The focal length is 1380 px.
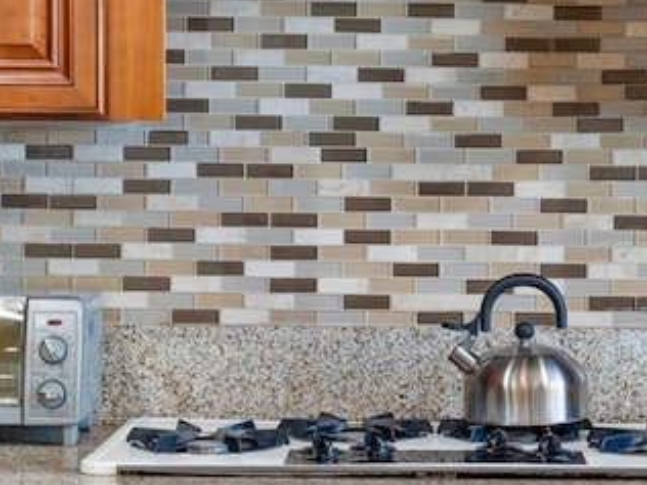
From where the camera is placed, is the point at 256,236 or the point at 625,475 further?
the point at 256,236

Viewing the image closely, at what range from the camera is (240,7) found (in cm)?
232

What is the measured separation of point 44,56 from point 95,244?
1.38 ft

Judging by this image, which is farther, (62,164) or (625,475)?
(62,164)

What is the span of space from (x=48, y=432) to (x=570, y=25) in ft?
3.50

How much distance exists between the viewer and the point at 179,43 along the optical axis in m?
2.33

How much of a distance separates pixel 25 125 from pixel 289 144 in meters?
0.44

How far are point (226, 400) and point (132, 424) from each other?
0.17 m

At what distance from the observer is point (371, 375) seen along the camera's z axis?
7.60 ft

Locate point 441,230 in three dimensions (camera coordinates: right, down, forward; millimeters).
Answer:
(197, -20, 2314)

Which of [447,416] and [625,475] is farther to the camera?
[447,416]

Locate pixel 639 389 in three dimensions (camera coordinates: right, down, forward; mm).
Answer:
(524, 245, 2272)

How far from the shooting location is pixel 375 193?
232 cm

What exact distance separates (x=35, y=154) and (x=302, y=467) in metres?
0.81

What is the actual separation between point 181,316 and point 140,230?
0.53ft

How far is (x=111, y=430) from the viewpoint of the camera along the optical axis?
228 cm

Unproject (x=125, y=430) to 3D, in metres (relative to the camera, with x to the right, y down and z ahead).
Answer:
(-0.30, 0.29, 2.18)

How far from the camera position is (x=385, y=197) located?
2323 millimetres

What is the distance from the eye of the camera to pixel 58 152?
7.78 ft

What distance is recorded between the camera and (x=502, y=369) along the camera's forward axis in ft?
6.56

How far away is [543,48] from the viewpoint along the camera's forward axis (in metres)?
2.28
